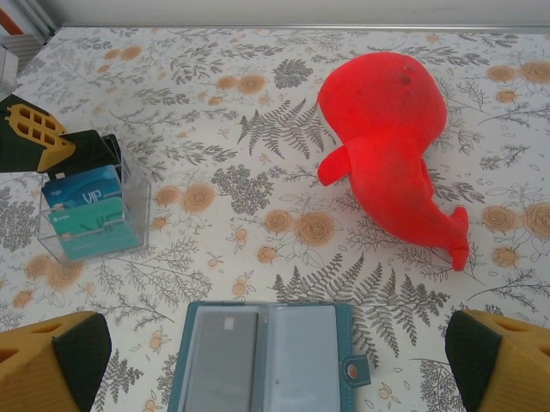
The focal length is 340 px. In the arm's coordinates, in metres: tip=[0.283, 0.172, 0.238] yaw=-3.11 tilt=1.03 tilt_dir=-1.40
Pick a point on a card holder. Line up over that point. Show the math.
Card holder: at (268, 356)
Going straight down, the gripper lands at: (334, 384)
Offset right in the picture ≈ -0.054 m
Offset up in the picture ≈ 0.023 m
Picture right, in the arm's axes = (cos(yaw), sin(yaw)) = (cos(-3.11), sin(-3.11)) = (-1.000, -0.032)
Picture up, in the arm's axes = (-sin(yaw), cos(yaw)) = (0.032, -1.000)
Move = offset right × picture right + offset up × picture up = -0.054 × (-1.000, -0.032) + 0.023 × (0.032, -1.000) = (0.055, -0.021) m
Target = tip + move = (0.283, 0.172) + (0.055, -0.021) = (0.338, 0.151) m
Distance to move = √(0.055² + (-0.021)²) = 0.059 m
Lined up already (within 0.02 m)? 0.059 ≥ 0.02, so no
